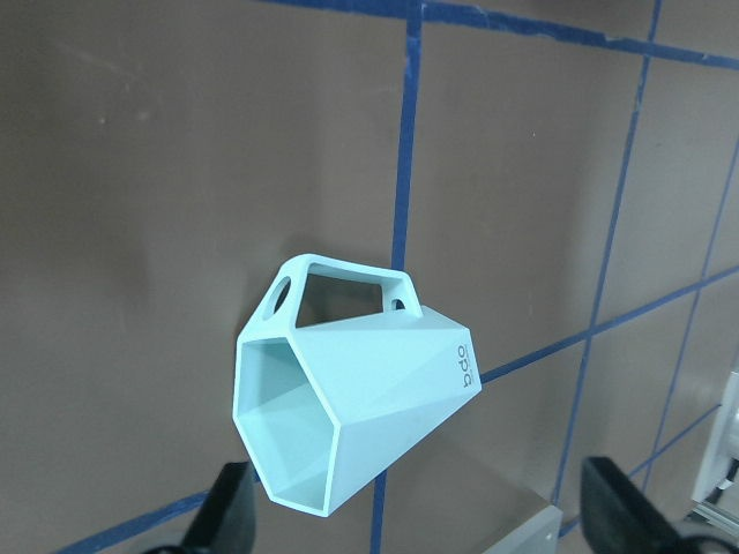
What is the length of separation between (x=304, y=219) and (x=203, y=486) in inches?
5.57

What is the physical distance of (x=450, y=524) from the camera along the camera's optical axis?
429 mm

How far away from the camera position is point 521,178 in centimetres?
35.8

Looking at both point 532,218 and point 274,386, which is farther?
point 532,218

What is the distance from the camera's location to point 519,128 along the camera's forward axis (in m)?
0.341

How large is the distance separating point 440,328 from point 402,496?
16.6cm

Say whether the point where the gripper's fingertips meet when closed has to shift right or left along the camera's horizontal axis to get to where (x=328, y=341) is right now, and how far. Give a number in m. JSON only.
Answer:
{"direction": "left", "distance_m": 0.031}

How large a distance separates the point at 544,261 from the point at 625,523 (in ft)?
0.993

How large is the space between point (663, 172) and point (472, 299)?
0.258m

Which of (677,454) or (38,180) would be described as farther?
(677,454)

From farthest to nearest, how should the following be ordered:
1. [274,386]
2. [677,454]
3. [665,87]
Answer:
[677,454] → [665,87] → [274,386]

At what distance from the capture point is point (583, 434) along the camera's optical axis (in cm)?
54.4

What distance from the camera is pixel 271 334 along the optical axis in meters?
0.227

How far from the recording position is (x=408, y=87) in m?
0.276

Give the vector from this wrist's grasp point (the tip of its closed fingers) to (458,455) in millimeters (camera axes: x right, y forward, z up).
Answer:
(53, 246, -76)

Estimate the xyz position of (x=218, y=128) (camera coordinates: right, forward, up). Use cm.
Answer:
(-6.3, 22.0, 6.2)

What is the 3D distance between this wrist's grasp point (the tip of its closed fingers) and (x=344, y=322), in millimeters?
95

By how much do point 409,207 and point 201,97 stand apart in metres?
0.129

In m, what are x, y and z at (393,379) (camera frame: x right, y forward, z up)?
(0.009, 0.231, -0.043)

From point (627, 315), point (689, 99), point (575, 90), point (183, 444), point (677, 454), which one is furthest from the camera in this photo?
point (677, 454)

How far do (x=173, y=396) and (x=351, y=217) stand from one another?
0.121 metres

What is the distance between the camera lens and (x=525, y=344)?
0.422 m

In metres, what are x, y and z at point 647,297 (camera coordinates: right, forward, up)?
(0.280, 0.547, -0.018)

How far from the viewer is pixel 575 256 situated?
0.433 m

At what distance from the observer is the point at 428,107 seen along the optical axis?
289 mm

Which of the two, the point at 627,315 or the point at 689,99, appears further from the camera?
the point at 627,315

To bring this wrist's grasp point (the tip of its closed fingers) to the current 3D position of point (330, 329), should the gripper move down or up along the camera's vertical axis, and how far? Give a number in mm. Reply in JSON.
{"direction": "up", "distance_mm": 36}
